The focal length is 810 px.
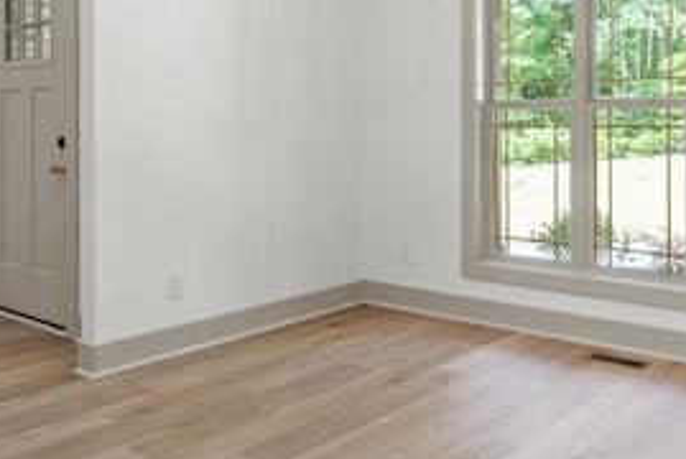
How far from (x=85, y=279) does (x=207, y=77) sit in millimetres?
1232

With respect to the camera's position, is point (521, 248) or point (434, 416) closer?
point (434, 416)

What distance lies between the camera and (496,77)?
4.77 meters

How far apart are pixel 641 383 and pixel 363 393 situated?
1.26 metres

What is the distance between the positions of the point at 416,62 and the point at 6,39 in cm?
255

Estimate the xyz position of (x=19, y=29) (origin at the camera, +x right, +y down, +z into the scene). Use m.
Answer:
(-1.97, -1.23, 4.90)

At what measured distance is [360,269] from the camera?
5.45m

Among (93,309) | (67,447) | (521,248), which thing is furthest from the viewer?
(521,248)

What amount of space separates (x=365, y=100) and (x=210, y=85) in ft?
4.14

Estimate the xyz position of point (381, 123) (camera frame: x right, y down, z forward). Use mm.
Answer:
(253, -700, 5246)

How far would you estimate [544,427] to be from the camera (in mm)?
3260

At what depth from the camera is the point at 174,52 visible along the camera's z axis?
421 centimetres

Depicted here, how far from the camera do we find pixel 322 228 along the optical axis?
16.9ft

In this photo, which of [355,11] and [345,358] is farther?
[355,11]

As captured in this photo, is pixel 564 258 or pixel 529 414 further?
pixel 564 258

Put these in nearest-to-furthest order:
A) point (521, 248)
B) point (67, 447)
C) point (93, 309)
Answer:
point (67, 447)
point (93, 309)
point (521, 248)

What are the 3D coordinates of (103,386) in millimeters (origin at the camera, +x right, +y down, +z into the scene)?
(-1078, 691, 3821)

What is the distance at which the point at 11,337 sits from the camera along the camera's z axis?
4.67 metres

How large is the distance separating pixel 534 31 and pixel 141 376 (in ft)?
9.20

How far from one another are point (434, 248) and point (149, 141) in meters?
1.88

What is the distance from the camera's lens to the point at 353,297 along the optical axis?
17.7ft

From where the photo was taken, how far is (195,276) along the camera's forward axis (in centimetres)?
443

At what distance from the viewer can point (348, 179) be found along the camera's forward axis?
5.29 m
